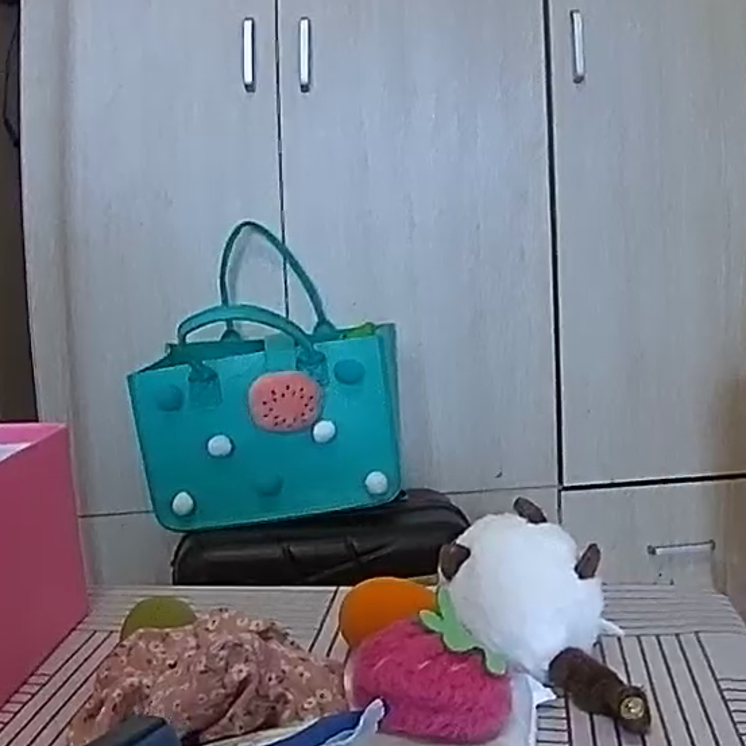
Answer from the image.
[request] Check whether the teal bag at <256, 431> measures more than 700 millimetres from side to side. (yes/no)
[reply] No
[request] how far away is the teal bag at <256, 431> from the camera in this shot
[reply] 1076 millimetres
